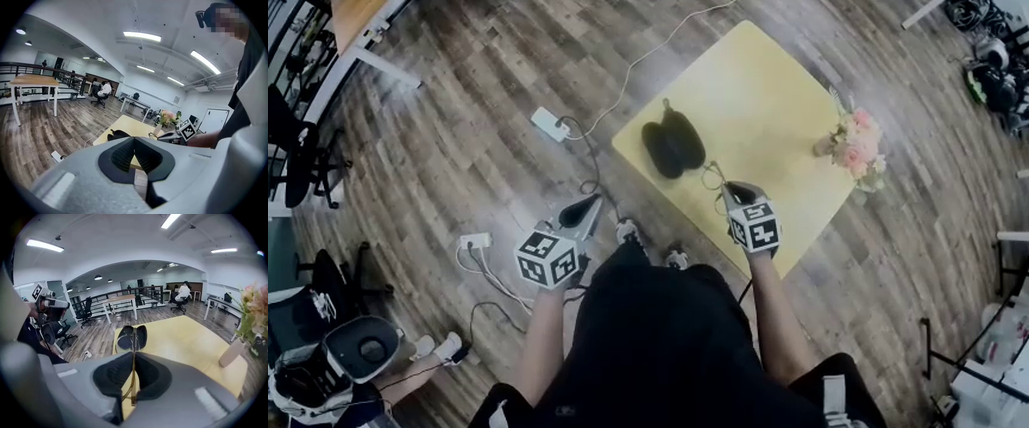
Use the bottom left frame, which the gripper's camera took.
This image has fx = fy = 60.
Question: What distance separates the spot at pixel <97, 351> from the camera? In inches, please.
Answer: approx. 45.4 in

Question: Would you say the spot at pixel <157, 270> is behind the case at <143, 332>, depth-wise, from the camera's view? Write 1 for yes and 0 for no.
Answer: 1

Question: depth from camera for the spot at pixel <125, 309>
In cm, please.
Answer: approx. 303.6 cm

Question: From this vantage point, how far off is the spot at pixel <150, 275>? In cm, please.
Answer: approx. 470.7 cm

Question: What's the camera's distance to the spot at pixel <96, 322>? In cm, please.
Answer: approx. 237.4 cm

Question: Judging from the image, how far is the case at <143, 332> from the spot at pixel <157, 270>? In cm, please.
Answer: approx. 645.3 cm

